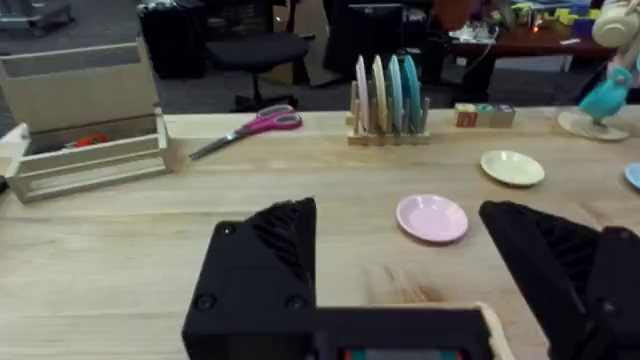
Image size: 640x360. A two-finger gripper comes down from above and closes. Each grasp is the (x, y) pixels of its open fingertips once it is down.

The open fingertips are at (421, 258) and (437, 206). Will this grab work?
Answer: No

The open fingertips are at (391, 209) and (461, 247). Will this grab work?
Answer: Yes

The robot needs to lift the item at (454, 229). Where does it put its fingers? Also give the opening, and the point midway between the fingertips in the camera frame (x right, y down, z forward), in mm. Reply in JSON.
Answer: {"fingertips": [[391, 212], [470, 233]], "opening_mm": 90, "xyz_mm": [131, 45, 423]}

